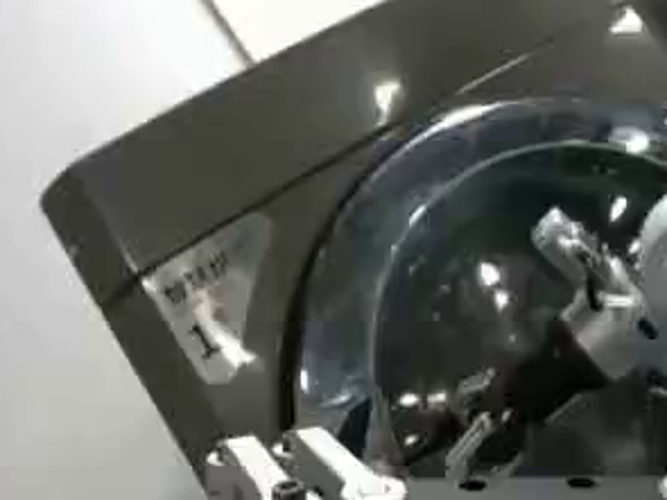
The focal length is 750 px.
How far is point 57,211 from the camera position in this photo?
0.740m

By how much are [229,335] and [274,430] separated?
0.090 meters

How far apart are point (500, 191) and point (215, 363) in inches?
11.72

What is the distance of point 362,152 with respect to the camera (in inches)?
28.61

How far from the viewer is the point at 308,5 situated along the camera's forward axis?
1.651 meters

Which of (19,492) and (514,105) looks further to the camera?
(19,492)

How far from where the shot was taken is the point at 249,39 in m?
1.621

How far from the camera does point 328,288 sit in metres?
0.685

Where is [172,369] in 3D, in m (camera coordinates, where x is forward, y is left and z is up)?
(0.674, 0.131, -0.101)

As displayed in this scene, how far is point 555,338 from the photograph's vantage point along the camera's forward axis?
48.2cm

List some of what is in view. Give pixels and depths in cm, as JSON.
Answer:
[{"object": "door", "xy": [439, 292], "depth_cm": 69.3}]

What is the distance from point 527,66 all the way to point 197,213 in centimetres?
36.2

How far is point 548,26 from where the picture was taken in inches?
30.54

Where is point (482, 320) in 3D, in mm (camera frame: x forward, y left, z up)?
(689, -141, -66)

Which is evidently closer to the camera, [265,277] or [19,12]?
[265,277]

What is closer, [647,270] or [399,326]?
[647,270]

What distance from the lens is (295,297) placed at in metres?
0.682

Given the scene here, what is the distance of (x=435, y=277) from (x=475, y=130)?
0.142m
